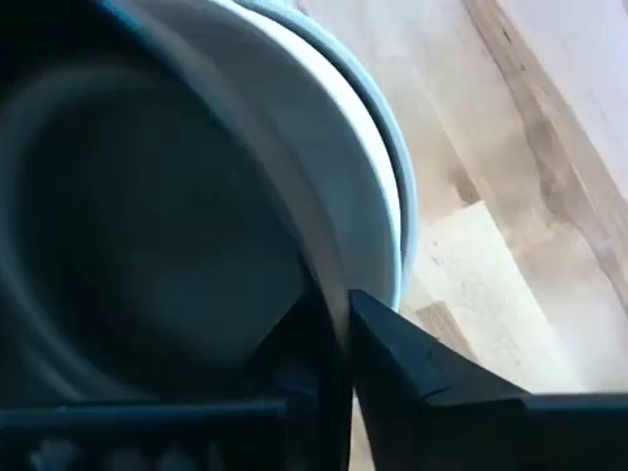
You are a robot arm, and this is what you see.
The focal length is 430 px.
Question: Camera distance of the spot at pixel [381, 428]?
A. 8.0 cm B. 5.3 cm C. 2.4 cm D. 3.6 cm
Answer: A

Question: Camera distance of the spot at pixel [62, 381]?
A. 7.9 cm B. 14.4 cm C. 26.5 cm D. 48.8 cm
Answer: B

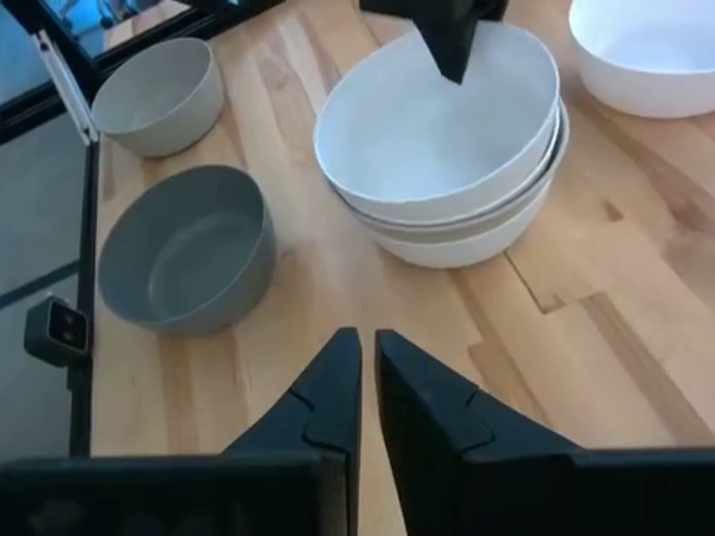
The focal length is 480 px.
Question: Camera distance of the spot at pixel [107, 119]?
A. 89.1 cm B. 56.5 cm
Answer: B

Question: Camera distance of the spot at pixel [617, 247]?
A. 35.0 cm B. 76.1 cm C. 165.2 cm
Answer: A

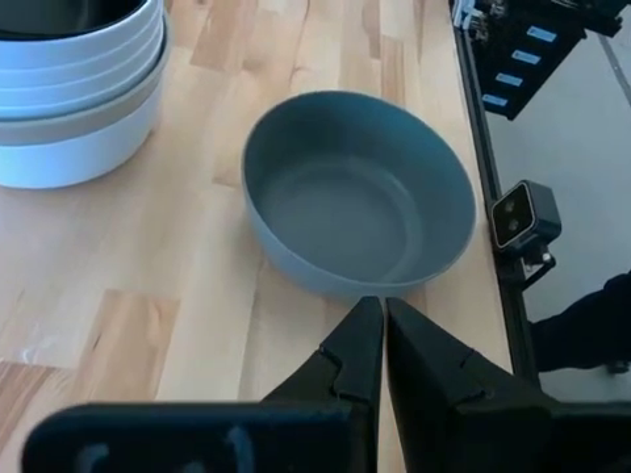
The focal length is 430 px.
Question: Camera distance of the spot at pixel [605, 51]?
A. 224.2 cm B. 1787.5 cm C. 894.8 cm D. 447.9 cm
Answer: A

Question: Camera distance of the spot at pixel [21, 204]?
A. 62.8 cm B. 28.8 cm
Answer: B

